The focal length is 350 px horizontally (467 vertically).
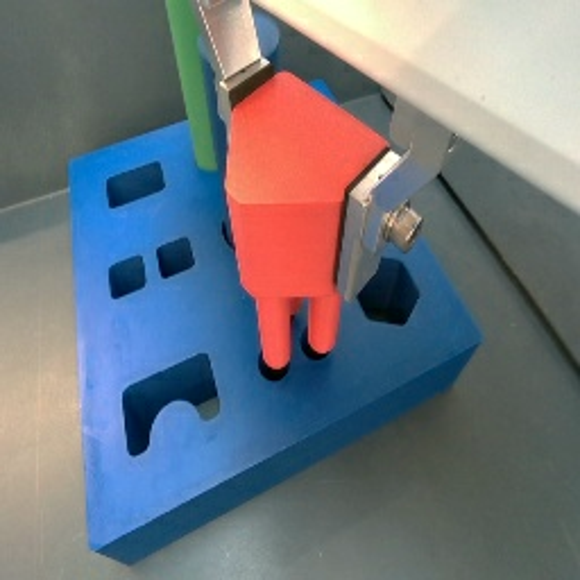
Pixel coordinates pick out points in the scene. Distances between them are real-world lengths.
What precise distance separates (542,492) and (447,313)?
103 millimetres

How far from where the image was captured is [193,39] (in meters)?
0.211

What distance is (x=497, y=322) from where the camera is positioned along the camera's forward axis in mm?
273

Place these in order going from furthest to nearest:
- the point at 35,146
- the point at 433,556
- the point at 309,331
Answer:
the point at 35,146 > the point at 433,556 > the point at 309,331

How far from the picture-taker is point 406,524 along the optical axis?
0.697ft

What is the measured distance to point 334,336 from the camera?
18.0cm

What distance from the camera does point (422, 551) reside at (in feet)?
0.675

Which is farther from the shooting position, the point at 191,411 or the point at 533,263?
the point at 533,263

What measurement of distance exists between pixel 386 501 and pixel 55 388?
235 mm

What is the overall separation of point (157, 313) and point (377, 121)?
0.945 feet

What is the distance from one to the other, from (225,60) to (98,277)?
0.506ft

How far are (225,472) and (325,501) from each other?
7.4 cm

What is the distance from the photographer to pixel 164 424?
0.190m

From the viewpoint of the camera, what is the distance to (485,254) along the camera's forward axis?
30.3 centimetres

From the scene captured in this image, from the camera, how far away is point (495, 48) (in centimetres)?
6.1

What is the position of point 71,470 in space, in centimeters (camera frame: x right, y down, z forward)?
(-13.8, 8.8, 22.8)

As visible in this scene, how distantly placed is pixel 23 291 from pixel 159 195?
0.445ft

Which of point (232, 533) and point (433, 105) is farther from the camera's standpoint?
point (232, 533)

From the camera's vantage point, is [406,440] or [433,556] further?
[406,440]

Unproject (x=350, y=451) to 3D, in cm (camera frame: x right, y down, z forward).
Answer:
(4.4, 8.0, 23.2)

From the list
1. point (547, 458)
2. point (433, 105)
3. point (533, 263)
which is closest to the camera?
point (433, 105)

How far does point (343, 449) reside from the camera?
0.763 feet

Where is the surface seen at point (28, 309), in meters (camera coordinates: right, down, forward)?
(-0.206, 0.012, 0.283)
